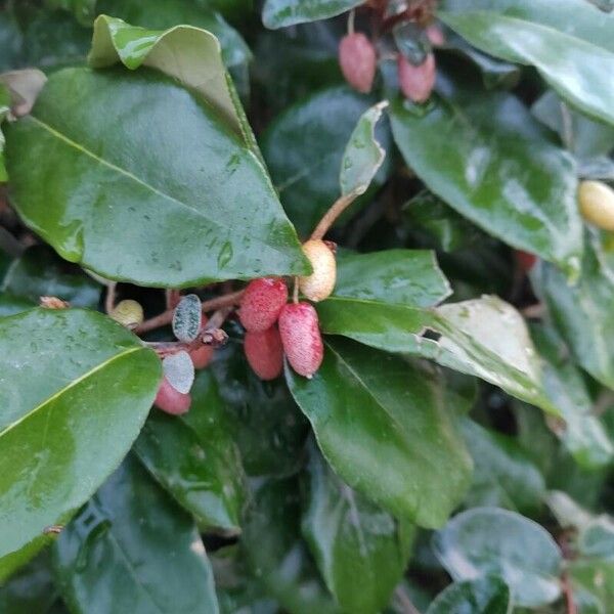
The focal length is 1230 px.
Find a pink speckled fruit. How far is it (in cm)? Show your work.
Location: (301, 338)
Edge pixels: (294, 303), (309, 377)
Span in pixels = sqrt((309 - 294)**2 + (377 - 303)**2) = 76 px
True span ~ 1.6 cm
Depth = focal length * true span / span in pixels = 1230 * 1.6 / 76 = 25.9 cm
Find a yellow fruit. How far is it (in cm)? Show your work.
Location: (320, 271)
Edge pixels: (316, 301), (319, 239)
Span in pixels = sqrt((319 - 316)**2 + (301 - 239)**2) = 62 px
True span ~ 1.3 cm
Depth = focal length * true span / span in pixels = 1230 * 1.3 / 62 = 25.8 cm
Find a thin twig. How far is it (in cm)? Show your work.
Location: (206, 308)
Edge pixels: (134, 330), (243, 293)
Span in pixels = sqrt((243 - 134)**2 + (330 - 293)**2) = 115 px
True span ~ 2.6 cm
Depth = focal length * true span / span in pixels = 1230 * 2.6 / 115 = 27.8 cm
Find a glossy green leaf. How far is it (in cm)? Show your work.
Location: (144, 185)
Edge pixels: (17, 122), (306, 265)
Span in pixels = sqrt((306 - 17)**2 + (265 - 122)**2) = 322 px
True span ~ 6.8 cm
Depth = focal length * true span / span in pixels = 1230 * 6.8 / 322 = 26.0 cm
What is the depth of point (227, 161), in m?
0.255
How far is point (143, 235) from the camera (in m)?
0.257
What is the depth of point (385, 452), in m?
0.277
